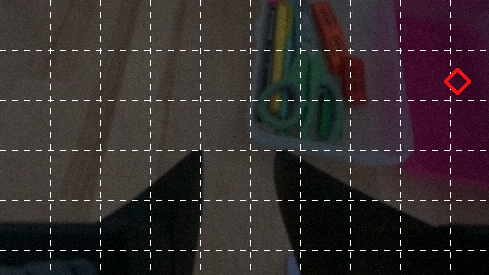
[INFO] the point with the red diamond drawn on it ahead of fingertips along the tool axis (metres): 0.21
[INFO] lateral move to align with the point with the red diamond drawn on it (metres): right 0.26
